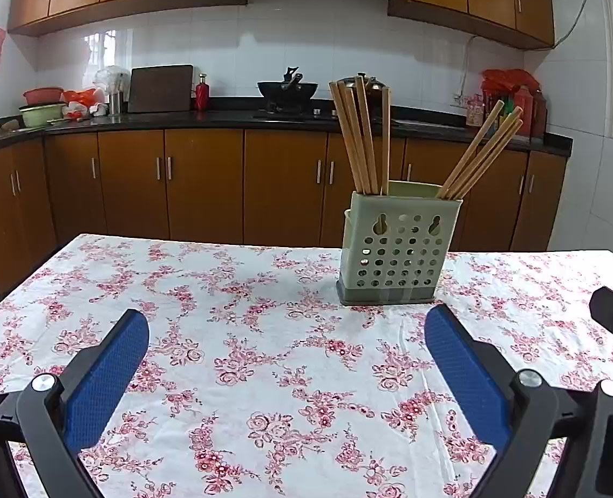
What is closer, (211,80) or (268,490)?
(268,490)

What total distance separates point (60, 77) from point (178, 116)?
120.0cm

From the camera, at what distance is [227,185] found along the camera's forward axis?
4.870 feet

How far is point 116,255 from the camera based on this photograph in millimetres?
453

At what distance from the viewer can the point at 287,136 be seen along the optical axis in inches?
55.43

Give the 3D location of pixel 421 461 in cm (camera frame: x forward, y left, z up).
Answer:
(20.6, -8.9, -16.4)

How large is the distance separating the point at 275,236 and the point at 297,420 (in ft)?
4.566

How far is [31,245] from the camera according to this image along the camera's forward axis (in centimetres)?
129.9

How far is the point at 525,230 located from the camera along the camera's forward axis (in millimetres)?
1702

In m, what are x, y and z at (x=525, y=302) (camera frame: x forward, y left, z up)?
(0.412, -0.323, -0.087)

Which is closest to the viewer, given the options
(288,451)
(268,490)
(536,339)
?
(268,490)

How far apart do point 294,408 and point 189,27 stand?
6.923ft

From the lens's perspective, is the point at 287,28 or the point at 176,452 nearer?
the point at 176,452

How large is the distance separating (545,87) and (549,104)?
0.130m

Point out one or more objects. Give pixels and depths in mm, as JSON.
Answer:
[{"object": "flowered cloth", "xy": [235, 377], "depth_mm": 281}, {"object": "pale green holder", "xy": [399, 242], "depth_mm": 371}]

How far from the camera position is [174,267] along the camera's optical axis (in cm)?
44.0

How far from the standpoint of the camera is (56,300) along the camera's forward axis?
1.053 ft

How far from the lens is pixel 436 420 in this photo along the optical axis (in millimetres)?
243
